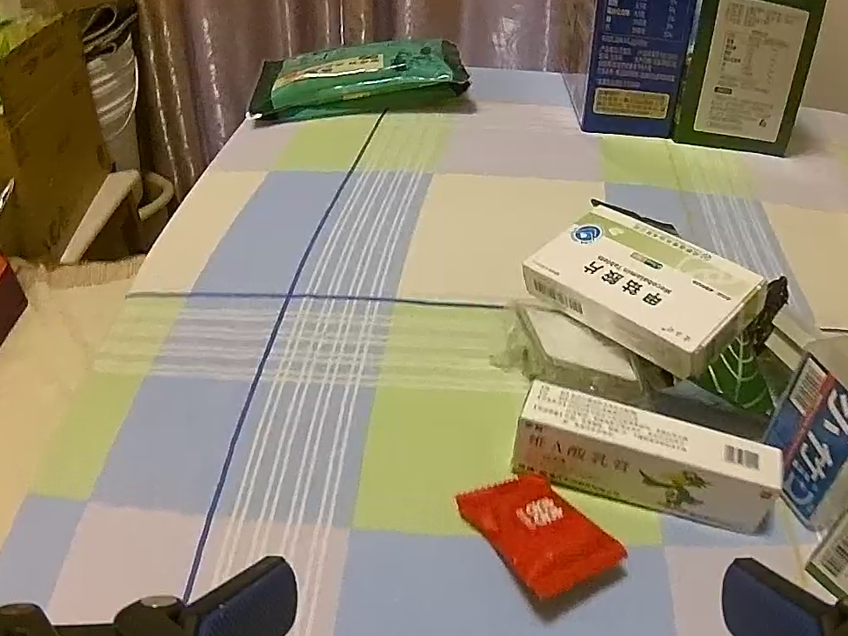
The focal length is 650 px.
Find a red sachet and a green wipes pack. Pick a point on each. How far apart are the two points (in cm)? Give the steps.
Red sachet: pixel (539, 534), depth: about 27.7 cm
Green wipes pack: pixel (358, 80), depth: about 57.9 cm
Offset across the image: about 41.4 cm
Depth offset = 57.9 - 27.7 = 30.2 cm
Distance = sqrt(offset across the image^2 + depth offset^2) = sqrt(41.4^2 + 30.2^2) = 51.2 cm
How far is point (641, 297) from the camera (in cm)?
33.6
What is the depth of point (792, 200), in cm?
54.9
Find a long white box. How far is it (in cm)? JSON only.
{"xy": [646, 464], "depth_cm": 29.4}
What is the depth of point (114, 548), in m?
0.275
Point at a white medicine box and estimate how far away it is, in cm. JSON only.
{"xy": [641, 297], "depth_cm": 33.6}
